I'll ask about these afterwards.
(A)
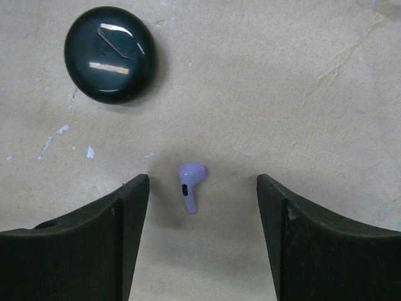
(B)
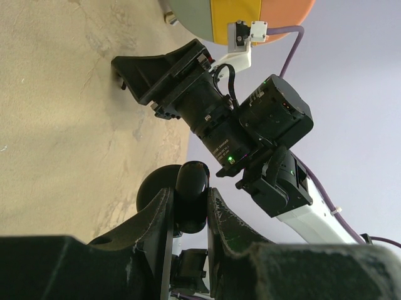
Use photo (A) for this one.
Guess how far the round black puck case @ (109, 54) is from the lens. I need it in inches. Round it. It's about 5 inches away.
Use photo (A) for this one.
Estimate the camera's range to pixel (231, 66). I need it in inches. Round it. Estimated at 6 inches.
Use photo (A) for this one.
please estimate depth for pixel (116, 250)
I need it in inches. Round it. Looks like 4 inches.
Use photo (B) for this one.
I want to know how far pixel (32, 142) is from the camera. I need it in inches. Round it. It's 9 inches away.
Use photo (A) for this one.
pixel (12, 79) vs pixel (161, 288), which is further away Looks like pixel (161, 288).
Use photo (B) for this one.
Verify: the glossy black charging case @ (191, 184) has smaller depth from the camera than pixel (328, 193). yes
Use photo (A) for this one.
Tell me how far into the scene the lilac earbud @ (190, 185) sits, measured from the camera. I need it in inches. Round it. Its depth is about 6 inches.
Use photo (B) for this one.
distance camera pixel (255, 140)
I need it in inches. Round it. Roughly 11 inches.
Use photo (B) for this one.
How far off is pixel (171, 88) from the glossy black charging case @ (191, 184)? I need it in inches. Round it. Around 7 inches.
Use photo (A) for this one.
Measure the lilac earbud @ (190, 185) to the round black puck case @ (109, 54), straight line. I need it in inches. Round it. Somewhere around 3 inches.
